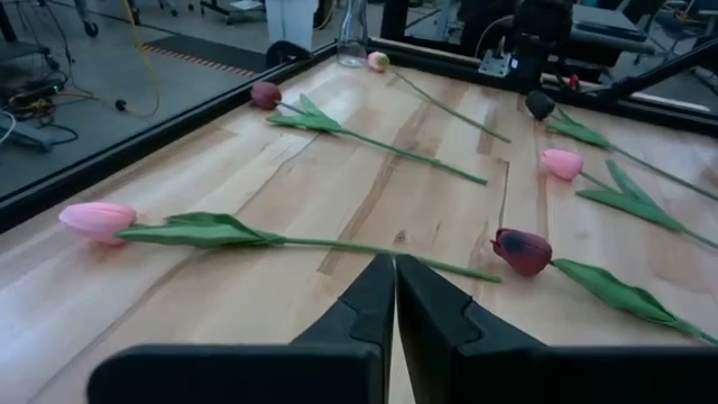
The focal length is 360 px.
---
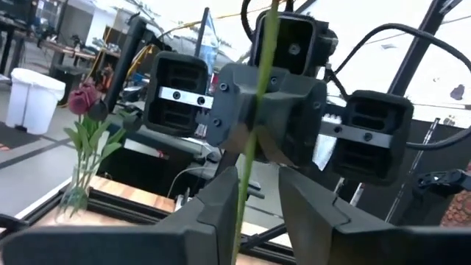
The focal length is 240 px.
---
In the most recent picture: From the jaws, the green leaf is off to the left as seen in the photo.
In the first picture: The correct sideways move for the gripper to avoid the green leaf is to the left.
